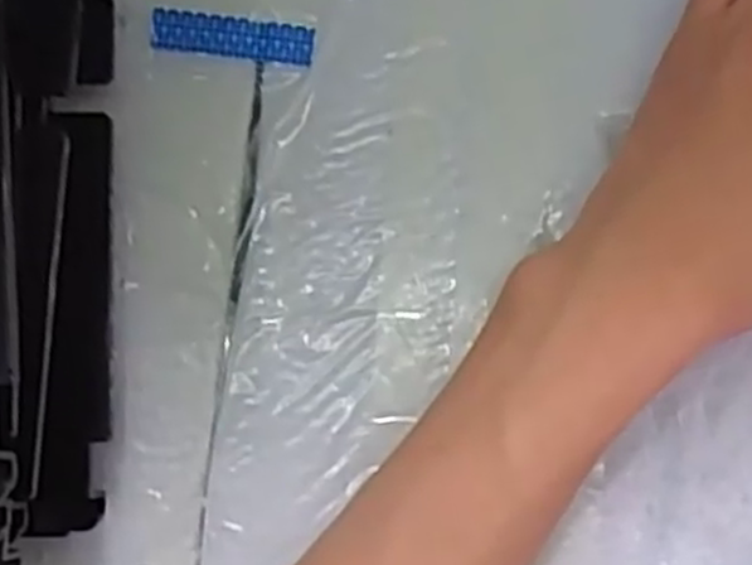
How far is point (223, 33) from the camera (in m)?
0.298
